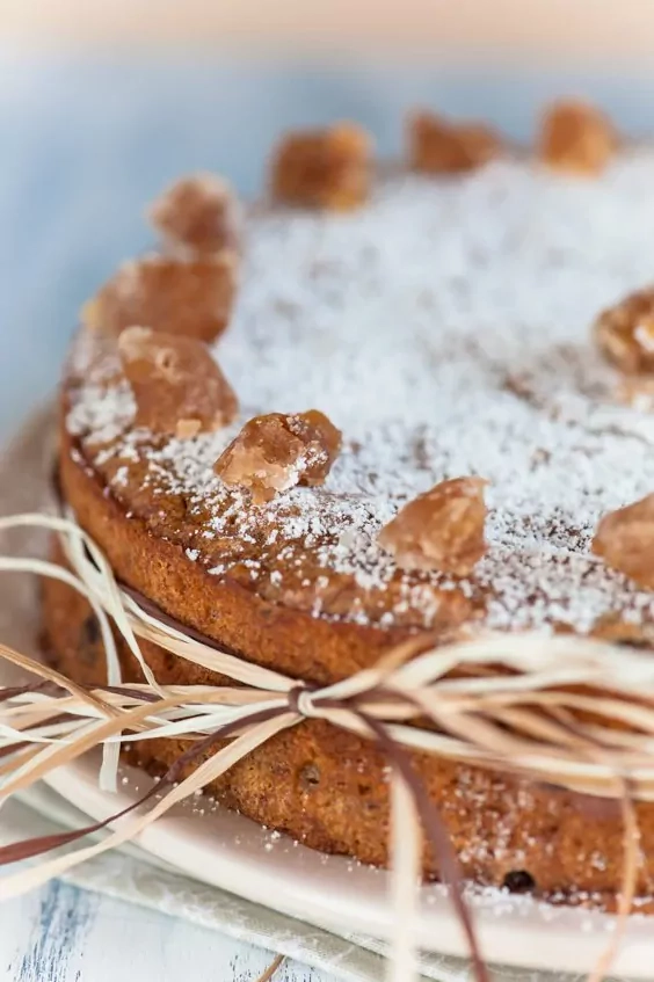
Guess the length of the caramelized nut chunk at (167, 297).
About 32 millimeters.
